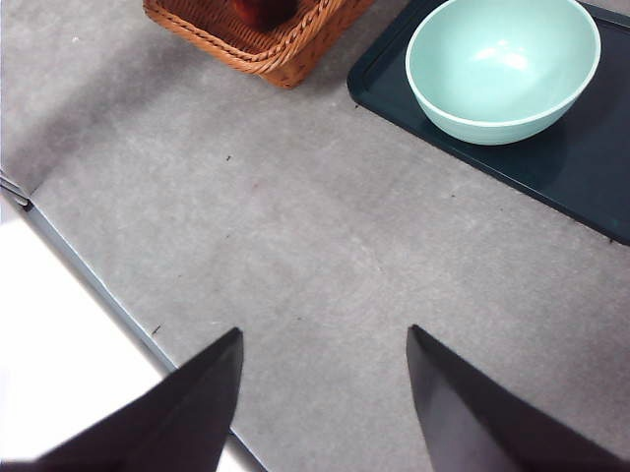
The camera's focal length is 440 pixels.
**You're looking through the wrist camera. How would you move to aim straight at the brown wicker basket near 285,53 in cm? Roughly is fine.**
Left: 3 centimetres / up: 8 centimetres.

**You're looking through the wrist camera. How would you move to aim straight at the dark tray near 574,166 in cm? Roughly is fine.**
Right: 17 centimetres / up: 0 centimetres.

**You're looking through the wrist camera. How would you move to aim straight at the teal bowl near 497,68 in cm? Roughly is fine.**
Right: 14 centimetres / up: 7 centimetres.

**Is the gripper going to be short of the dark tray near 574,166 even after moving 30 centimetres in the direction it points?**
No.

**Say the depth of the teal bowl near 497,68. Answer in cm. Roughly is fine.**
Around 35 centimetres.

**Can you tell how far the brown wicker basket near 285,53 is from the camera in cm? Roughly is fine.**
Around 34 centimetres.

